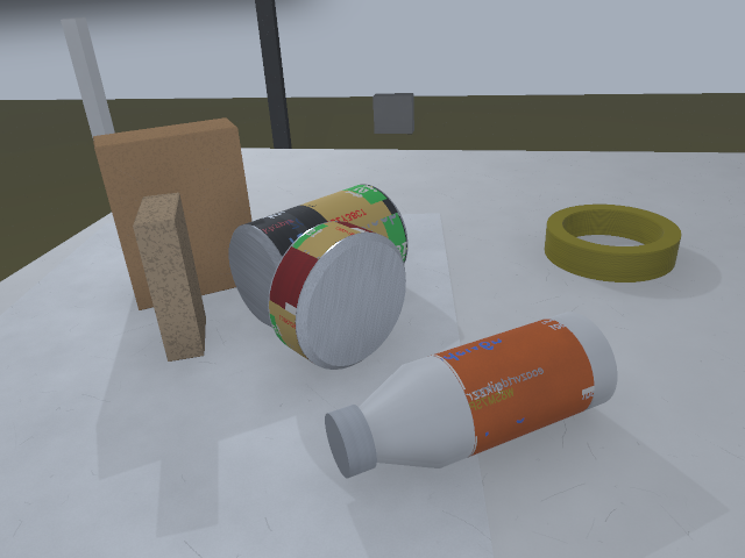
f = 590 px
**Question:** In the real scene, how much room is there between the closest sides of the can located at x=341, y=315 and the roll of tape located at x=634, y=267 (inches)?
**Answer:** 6.0

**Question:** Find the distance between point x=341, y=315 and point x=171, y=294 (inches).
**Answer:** 4.2

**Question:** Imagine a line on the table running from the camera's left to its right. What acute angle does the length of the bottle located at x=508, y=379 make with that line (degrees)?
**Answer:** 25

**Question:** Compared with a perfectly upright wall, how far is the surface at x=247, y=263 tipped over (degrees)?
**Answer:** 0

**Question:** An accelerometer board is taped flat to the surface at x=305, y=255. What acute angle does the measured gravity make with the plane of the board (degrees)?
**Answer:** 57

